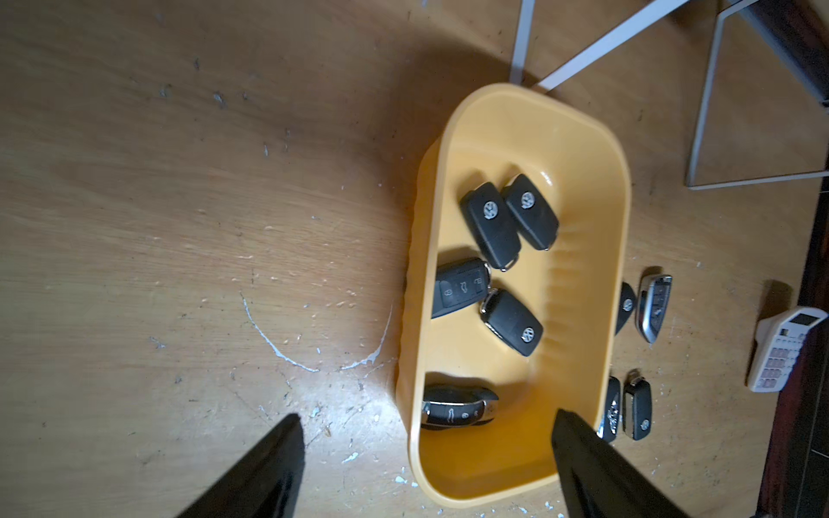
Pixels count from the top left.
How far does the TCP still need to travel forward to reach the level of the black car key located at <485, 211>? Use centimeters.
The black car key located at <485, 211> is 16.1 centimeters ahead.
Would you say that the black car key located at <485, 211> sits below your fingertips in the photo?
No.
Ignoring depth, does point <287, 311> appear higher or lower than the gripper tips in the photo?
In the photo, point <287, 311> appears higher than the gripper tips.
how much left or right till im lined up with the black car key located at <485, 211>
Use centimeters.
For the black car key located at <485, 211>: 4.8 centimeters right.
